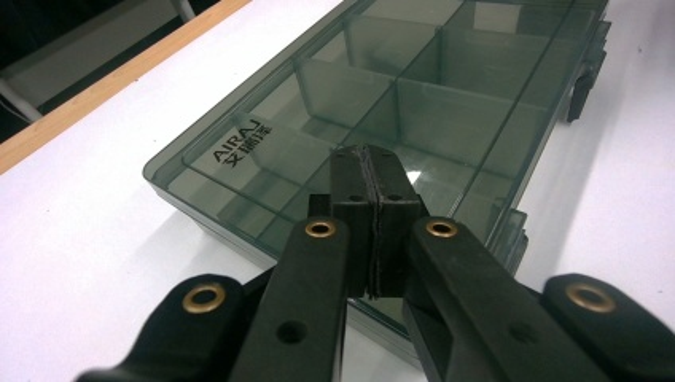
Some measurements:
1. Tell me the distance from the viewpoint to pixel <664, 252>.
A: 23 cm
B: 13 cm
B: 13 cm
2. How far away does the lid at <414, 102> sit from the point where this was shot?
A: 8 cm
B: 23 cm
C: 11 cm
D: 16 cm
D: 16 cm
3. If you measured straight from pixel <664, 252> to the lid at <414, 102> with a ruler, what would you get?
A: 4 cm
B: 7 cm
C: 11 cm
C: 11 cm
